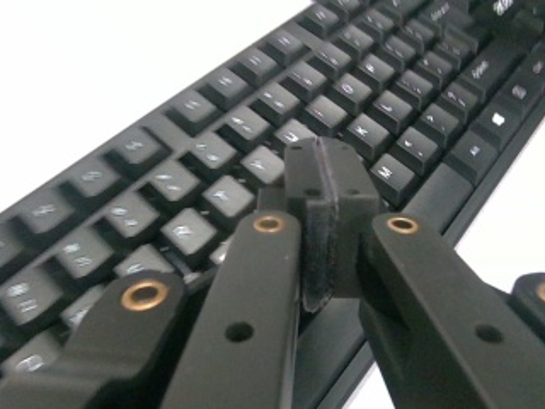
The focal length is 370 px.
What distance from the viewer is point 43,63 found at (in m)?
0.192

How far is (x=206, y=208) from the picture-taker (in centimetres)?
13.4

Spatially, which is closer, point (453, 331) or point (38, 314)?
point (453, 331)

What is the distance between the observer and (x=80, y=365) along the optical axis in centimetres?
4.7

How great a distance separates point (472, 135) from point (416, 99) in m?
0.029

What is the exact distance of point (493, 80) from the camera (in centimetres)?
17.0

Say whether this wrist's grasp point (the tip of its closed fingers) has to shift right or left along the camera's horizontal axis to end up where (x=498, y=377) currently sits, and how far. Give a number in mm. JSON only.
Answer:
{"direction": "right", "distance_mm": 17}

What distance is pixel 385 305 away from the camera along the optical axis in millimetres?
74

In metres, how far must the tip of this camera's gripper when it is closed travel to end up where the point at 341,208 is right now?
0.029

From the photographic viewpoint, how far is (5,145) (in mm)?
166

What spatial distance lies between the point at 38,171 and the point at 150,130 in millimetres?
53

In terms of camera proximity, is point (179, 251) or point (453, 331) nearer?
point (453, 331)

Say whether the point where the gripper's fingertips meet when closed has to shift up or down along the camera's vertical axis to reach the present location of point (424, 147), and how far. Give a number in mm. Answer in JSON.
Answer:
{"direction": "up", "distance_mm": 19}

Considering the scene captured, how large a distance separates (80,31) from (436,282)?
0.224m

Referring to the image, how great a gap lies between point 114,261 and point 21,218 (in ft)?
0.119

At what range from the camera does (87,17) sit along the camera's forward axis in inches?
8.34

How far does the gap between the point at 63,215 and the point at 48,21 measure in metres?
0.142

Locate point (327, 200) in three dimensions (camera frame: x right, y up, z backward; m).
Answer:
(0.012, 0.001, -0.079)

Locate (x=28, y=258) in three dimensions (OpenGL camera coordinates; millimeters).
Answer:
(-80, -18, -124)

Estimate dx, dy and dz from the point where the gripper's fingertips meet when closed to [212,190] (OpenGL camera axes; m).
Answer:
(-0.031, 0.001, -0.028)

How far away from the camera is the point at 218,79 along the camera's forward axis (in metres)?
0.160

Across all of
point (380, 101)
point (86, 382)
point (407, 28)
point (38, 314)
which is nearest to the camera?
point (86, 382)

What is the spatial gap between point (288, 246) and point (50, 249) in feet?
0.320

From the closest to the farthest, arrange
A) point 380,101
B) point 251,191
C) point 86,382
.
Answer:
point 86,382 → point 251,191 → point 380,101

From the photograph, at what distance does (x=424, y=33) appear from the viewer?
0.599 ft

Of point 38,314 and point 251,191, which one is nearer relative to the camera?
point 38,314

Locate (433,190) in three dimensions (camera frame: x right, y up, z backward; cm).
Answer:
(6.3, 0.6, -14.1)
